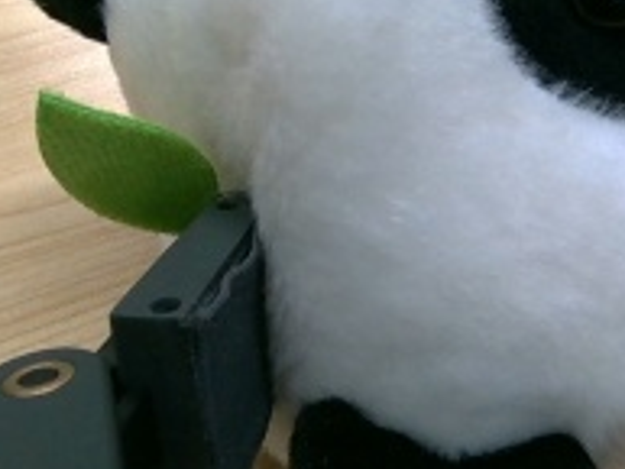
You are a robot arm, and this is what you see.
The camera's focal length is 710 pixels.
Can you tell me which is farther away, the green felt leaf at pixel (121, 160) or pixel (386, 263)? The green felt leaf at pixel (121, 160)
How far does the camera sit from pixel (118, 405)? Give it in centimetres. 7.1 centimetres
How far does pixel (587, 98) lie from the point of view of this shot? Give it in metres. 0.075 metres
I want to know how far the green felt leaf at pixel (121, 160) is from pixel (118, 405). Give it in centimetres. 4.1 centimetres
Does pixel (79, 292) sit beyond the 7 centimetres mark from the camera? Yes
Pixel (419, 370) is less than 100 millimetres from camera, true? Yes
